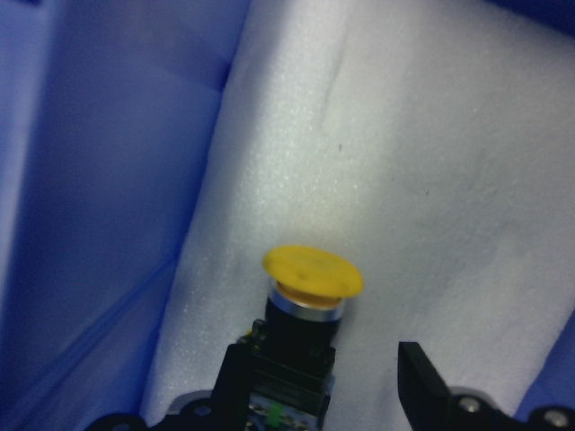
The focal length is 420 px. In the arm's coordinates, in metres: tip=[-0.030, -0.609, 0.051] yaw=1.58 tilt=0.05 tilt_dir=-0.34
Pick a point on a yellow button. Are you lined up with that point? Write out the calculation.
Yellow button: pixel (314, 272)
Where the gripper would land: (322, 366)
Gap right in the image ≈ -0.003 m
Gap up in the image ≈ 0.036 m
Image right, in the arm's axes = (cos(yaw), sin(yaw)) = (cos(1.58), sin(1.58)) = (-0.009, 1.000)
Image up, in the arm's axes = (-sin(yaw), cos(yaw)) = (-1.000, -0.009)
Move = gap right · image right + gap up · image up = -0.003 · (-0.009, 1.000) + 0.036 · (-1.000, -0.009) = (-0.036, -0.003) m
Goal = tip + move = (-0.030, -0.609) + (-0.036, -0.003) = (-0.066, -0.612) m
Length of the move = √((-0.036)² + (-0.003)²) = 0.036 m
Lined up (within 0.02 m)? 0.036 ≥ 0.02, so no
